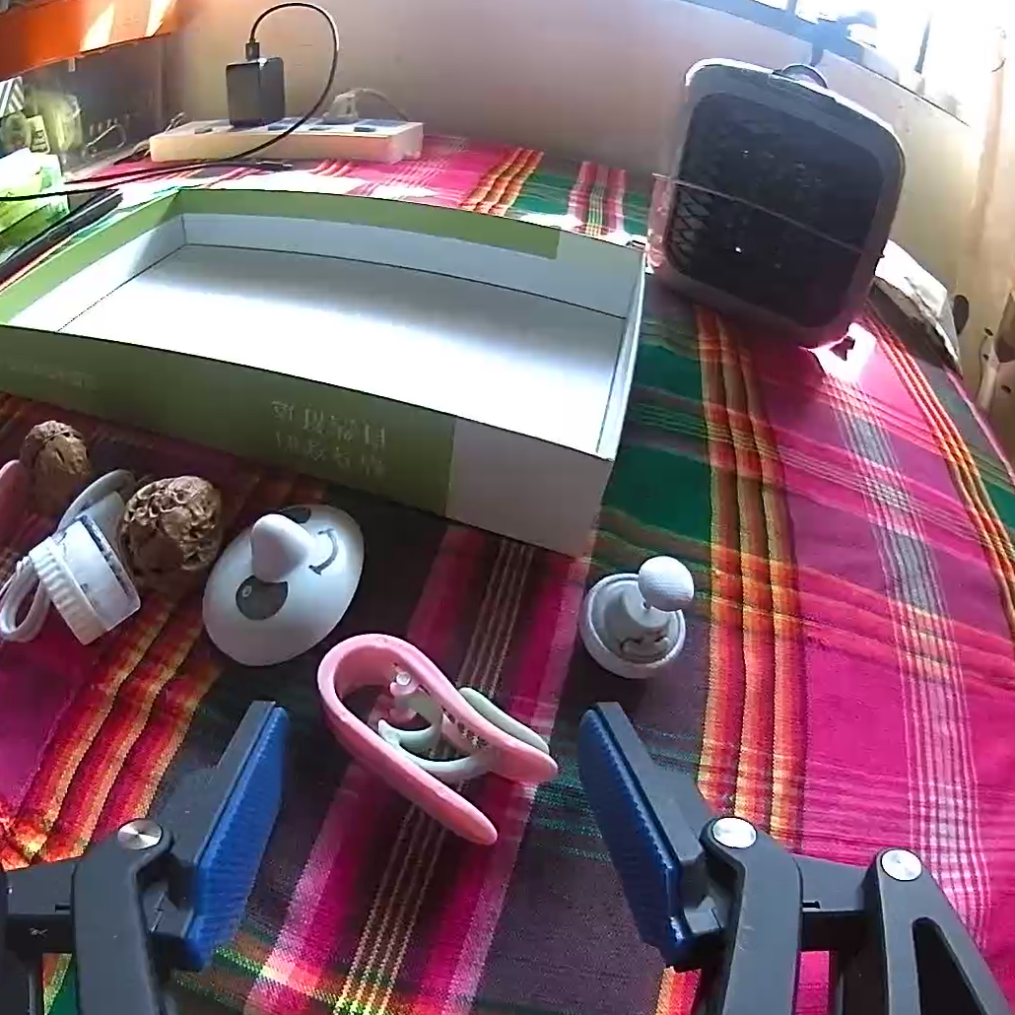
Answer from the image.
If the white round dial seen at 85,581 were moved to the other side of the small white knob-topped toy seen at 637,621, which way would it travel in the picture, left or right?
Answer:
right
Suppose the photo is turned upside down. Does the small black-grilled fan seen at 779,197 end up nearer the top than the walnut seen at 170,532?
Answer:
no
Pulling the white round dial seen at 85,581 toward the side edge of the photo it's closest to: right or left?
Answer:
left
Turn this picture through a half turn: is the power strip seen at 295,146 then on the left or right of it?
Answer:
right
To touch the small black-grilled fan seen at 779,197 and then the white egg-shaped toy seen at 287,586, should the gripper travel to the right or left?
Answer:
left
